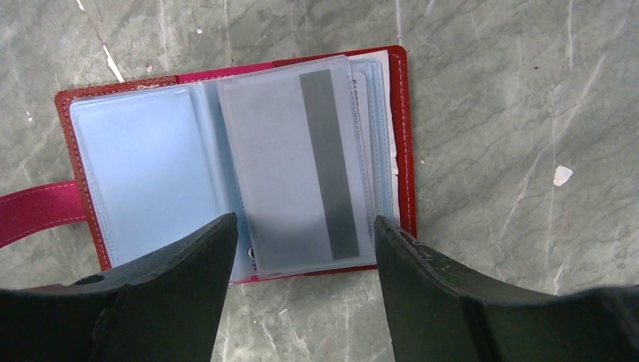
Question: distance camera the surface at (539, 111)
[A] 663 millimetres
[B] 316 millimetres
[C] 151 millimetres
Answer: C

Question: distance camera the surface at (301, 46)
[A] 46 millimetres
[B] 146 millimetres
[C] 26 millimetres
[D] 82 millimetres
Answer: B

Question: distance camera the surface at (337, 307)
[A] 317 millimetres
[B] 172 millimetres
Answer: B

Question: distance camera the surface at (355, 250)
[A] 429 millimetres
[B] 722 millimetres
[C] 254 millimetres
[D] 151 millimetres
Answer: D

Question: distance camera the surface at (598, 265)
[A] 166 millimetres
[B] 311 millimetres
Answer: A

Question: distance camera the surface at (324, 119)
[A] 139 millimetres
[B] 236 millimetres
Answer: A

